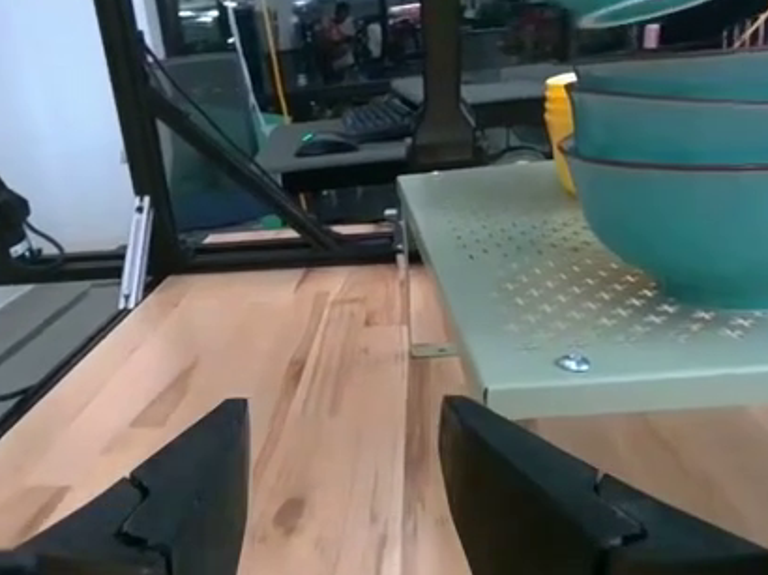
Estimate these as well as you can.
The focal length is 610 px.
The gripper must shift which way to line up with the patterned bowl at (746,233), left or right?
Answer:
right
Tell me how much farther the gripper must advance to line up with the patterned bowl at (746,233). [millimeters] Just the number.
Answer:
75
